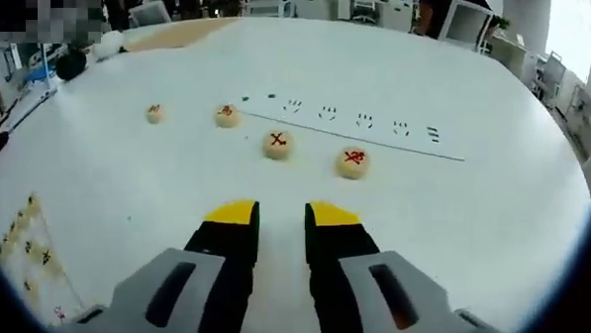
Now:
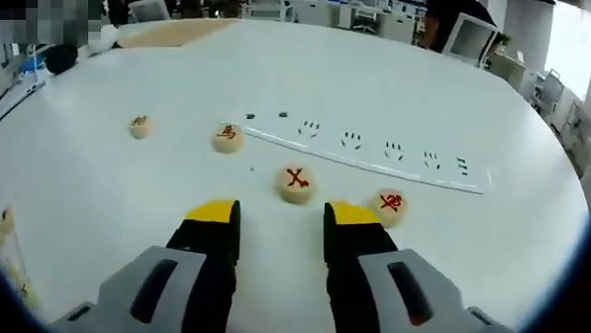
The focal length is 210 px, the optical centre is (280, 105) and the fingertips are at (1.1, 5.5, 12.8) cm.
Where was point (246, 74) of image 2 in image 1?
[244, 67]
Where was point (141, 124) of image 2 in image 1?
[155, 111]
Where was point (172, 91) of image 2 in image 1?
[180, 85]
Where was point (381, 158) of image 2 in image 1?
[355, 126]
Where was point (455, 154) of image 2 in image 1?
[428, 123]
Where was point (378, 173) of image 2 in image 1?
[354, 139]
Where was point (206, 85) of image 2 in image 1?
[209, 78]
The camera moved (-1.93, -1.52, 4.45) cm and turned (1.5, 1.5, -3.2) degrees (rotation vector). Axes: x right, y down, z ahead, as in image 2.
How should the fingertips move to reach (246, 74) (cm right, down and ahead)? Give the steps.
Same point in image 1: (244, 67)
Lens distortion: small
Corrected for the turn = (244, 67) rotated by (-1.5, -1.5, 3.2) degrees = (241, 70)
Parallax in x = 241 − 246 = -5 px, too small to triangulate
Depth ≈ 31.9 cm
Right of the camera = (x − centre x) × depth ÷ focal length = (246 − 280) × 31.9 ÷ 210 = -5.2 cm
Down from the camera = (y − centre y) × depth ÷ focal length = (74 − 105) × 31.9 ÷ 210 = -4.7 cm
Offset = (right, down, depth) − fingertips = (-5.2, -4.7, 31.9) − (1.1, 5.5, 12.8) = (-6.3, -10.2, 19.1) cm
Between the fingers? no
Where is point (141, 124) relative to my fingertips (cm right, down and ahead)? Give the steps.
Same point in image 1: (155, 111)
Lens distortion: too large to triangulate
Depth ≈ 18.6 cm
Right of the camera ≈ -14.7 cm
Down from the camera ≈ 2.0 cm
Offset = (right, down, depth) − fingertips = (-14.7, 2.0, 18.6) − (1.1, 5.5, 12.8) = (-15.8, -3.5, 5.8) cm
Between the fingers? no
